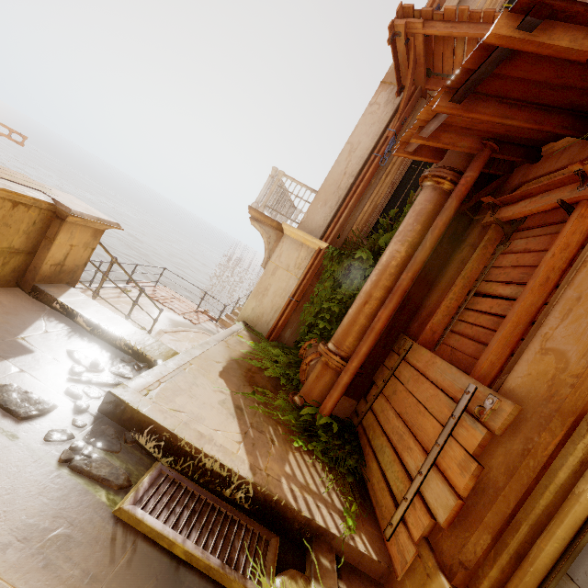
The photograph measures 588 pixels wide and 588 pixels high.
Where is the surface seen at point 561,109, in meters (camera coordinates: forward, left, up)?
(2.82, -2.57, 1.76)

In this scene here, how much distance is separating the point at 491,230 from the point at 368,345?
2.15 metres

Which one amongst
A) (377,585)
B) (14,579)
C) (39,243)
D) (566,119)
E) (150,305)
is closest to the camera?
(14,579)

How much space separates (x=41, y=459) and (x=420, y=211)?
174 inches

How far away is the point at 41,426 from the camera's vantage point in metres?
2.05

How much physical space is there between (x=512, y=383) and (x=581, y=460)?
609mm

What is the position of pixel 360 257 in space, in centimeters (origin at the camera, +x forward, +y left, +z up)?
(577, -131, 71)

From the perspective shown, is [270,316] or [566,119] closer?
[566,119]

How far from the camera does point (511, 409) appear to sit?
210 centimetres

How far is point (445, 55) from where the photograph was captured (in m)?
5.36

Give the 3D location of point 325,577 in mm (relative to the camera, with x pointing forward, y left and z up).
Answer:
(2059, -222, -1985)

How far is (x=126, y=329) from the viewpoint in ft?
12.2

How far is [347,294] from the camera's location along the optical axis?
5629 mm

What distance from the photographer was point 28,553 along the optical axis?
1.43 meters

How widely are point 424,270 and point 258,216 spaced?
426 cm

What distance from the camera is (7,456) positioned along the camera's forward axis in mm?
1768

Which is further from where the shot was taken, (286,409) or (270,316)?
(270,316)

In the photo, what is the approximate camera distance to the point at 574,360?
1.95m

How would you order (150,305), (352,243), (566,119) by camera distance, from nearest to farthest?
(566,119)
(352,243)
(150,305)

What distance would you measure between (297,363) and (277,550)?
11.1 feet

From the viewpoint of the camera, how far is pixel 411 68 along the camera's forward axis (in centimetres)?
556

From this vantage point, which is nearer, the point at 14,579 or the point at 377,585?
the point at 14,579

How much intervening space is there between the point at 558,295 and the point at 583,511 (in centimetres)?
161
